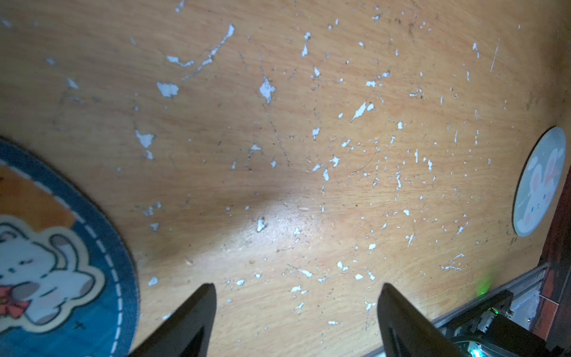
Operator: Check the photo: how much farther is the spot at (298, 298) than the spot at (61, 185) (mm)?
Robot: about 72 millimetres
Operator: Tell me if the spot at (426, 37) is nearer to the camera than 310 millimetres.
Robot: yes
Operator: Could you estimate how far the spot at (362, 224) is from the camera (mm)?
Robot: about 173 millimetres
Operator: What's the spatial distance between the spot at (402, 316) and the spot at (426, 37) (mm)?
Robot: about 193 millimetres
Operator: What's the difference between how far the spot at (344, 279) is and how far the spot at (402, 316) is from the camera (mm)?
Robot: about 104 millimetres
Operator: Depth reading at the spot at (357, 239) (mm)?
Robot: about 174 millimetres
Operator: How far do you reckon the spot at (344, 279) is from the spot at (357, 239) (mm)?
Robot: about 36 millimetres
